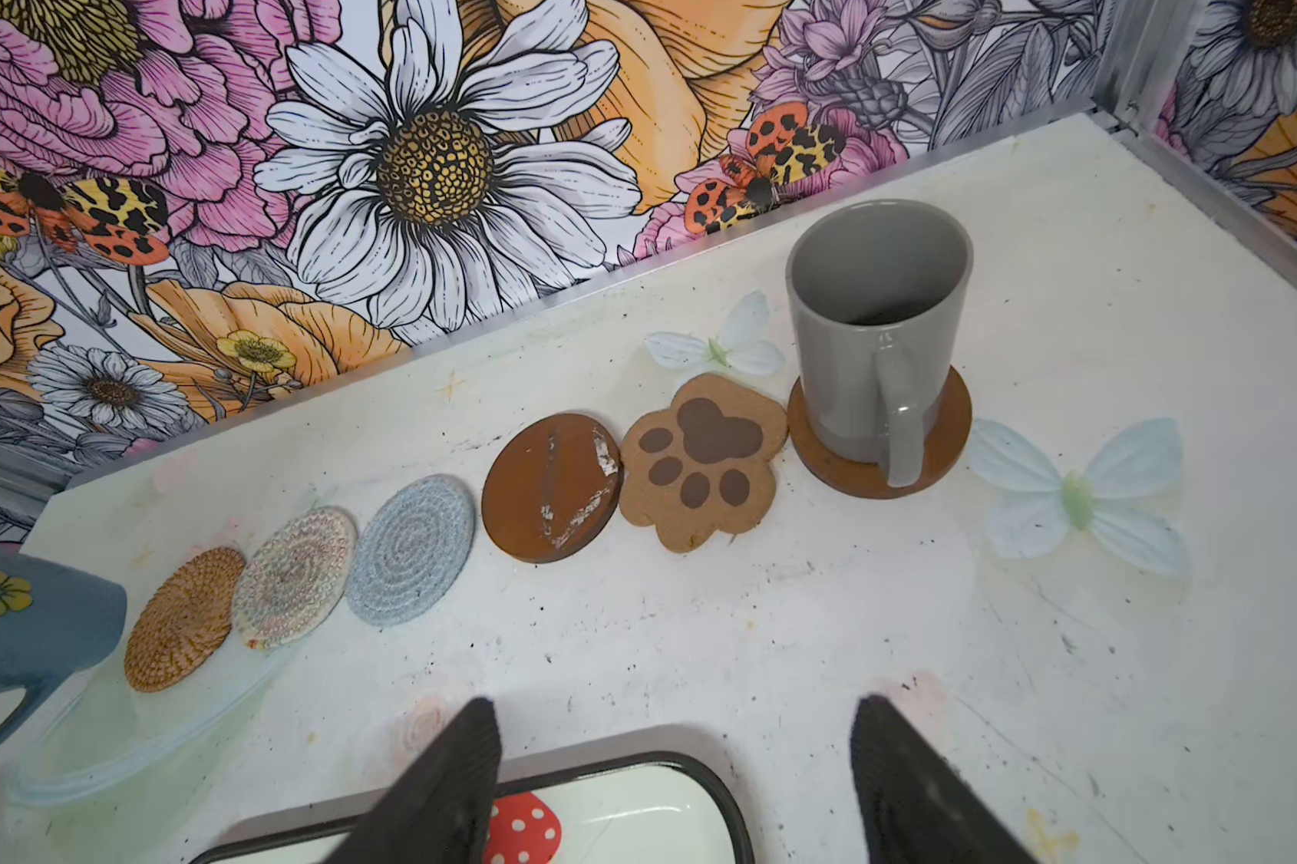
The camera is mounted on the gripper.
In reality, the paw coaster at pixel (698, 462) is 11.7 cm wide.
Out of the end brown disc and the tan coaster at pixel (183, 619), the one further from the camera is the tan coaster.
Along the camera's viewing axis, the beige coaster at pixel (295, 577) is 40.9 cm out.
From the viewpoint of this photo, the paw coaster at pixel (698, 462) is 35.4 cm away.
